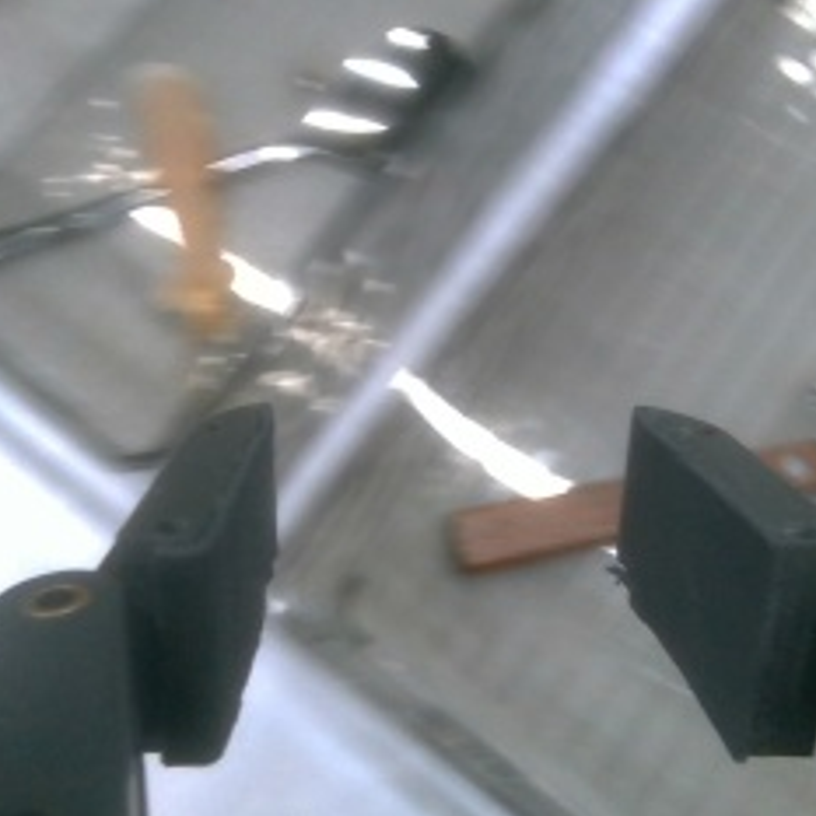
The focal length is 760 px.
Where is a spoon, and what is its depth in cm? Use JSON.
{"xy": [358, 120], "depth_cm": 22.9}
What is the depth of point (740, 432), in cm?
20.9
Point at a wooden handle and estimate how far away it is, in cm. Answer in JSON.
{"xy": [173, 117], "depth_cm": 23.4}
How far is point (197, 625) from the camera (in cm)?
7.0
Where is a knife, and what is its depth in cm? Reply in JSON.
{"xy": [509, 534], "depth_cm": 19.4}
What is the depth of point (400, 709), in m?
0.195
